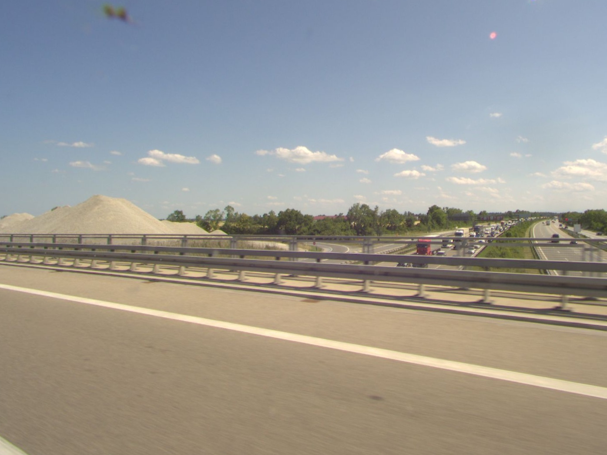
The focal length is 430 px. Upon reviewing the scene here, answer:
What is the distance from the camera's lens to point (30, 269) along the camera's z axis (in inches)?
677

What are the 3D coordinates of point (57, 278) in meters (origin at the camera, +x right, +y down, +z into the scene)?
(-7.49, 1.51, 14.01)

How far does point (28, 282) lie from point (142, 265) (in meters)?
3.94

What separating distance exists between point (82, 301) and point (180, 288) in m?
2.40

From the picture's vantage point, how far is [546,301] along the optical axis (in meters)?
7.63

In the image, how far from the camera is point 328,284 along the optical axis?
421 inches

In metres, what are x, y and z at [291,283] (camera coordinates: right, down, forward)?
(-0.29, 1.39, 11.04)

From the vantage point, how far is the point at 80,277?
562 inches

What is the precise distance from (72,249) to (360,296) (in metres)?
13.1

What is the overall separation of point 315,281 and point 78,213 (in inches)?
3200

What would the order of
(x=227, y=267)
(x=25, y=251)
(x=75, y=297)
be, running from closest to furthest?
(x=75, y=297), (x=227, y=267), (x=25, y=251)

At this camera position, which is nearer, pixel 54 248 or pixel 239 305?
pixel 239 305

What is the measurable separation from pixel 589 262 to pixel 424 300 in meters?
3.11

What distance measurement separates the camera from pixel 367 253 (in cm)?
1062

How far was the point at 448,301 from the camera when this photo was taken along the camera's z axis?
8.08 meters

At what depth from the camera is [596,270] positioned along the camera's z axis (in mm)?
6590

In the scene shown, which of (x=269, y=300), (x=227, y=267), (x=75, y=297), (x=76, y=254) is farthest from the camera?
(x=76, y=254)

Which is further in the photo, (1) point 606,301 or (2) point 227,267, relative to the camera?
(2) point 227,267

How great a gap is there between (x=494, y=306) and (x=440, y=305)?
96 cm

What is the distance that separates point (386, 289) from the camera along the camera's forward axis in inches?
380

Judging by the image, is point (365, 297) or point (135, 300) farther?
point (135, 300)

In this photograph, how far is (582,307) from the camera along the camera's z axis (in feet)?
23.4

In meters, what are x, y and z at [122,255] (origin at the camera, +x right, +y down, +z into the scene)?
(-6.08, 0.91, 15.25)
